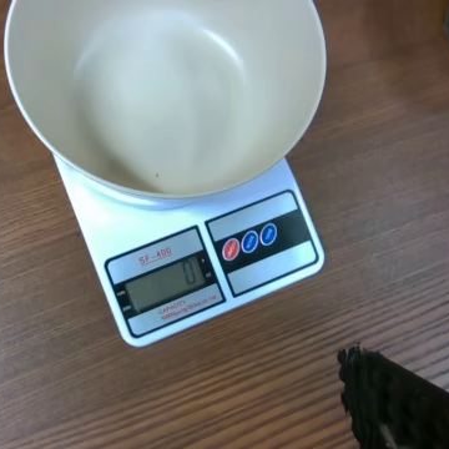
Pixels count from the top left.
In the gripper's forward direction, the gap from the tips to the blue button at (x=270, y=230) measures 180 millimeters.
The remaining forward travel before the fingers are even with the scale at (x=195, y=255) is 166 millimeters.
Along the gripper's pointing direction, the display lies ahead of the fingertips by 154 millimeters.
In this image, the scale sits on the gripper's right.
Lining my fingers up with the blue button at (x=270, y=230) takes a sideways move of 73 millimeters to the right.
